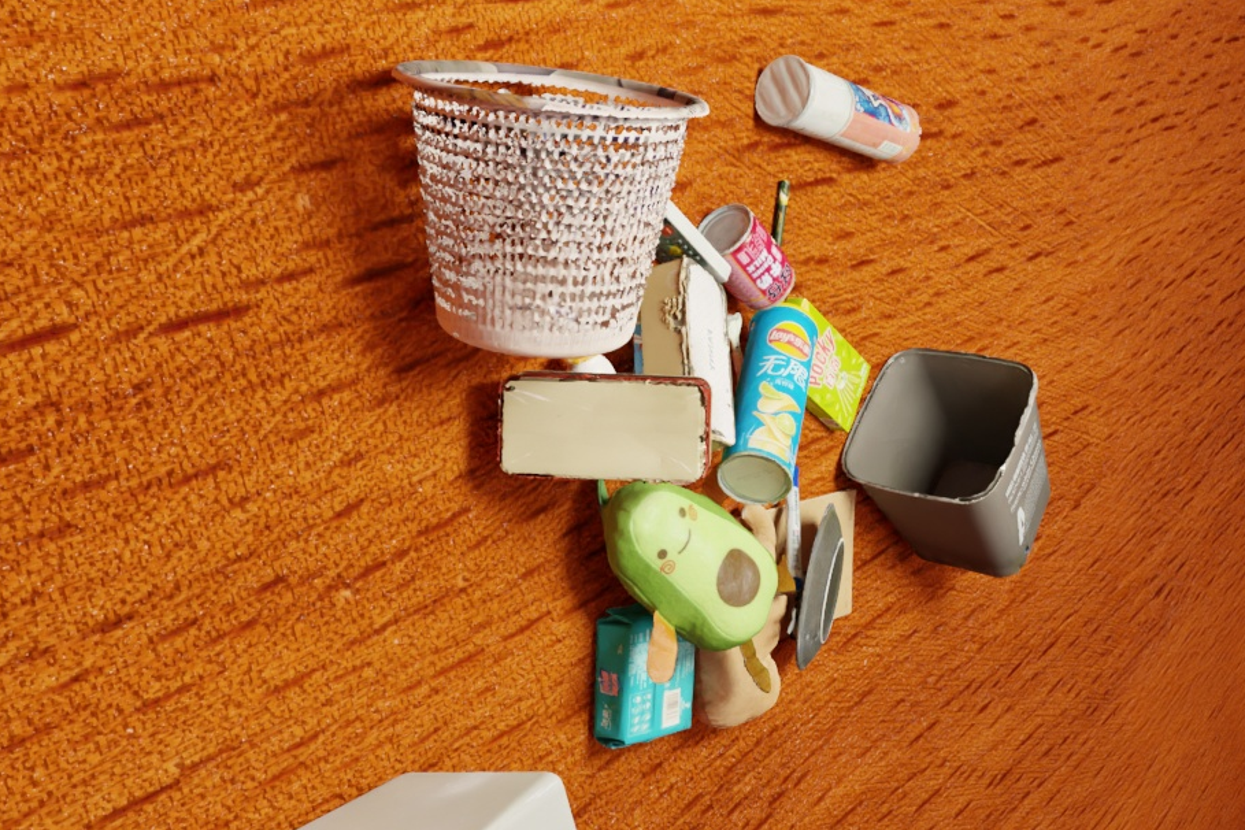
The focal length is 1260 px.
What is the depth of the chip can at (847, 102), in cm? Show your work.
Edges: (756, 82), (920, 137)
Actual size across the view ≈ 18.2 cm
Apparent size = √((920 - 756)² + (137 - 82)²) = 173 px
Distance = focal length × actual size / apparent size = 1260 × 18.2 / 173 = 132.6 cm
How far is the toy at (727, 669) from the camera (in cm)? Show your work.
Edges: (751, 505), (734, 727)
Actual size across the view ≈ 22.3 cm
Apparent size = √((751 - 734)² + (727 - 505)²) = 223 px
Distance = focal length × actual size / apparent size = 1260 × 22.3 / 223 = 126.0 cm
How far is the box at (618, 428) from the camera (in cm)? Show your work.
Edges: (498, 426), (710, 437)
Actual size across the view ≈ 17.1 cm
Apparent size = √((710 - 498)² + (437 - 426)²) = 212 px
Distance = focal length × actual size / apparent size = 1260 × 17.1 / 212 = 101.6 cm
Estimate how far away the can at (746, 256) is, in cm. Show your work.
Edges: (715, 209), (776, 304)
Actual size across the view ≈ 11.0 cm
Apparent size = √((776 - 715)² + (304 - 209)²) = 113 px
Distance = focal length × actual size / apparent size = 1260 × 11.0 / 113 = 122.7 cm
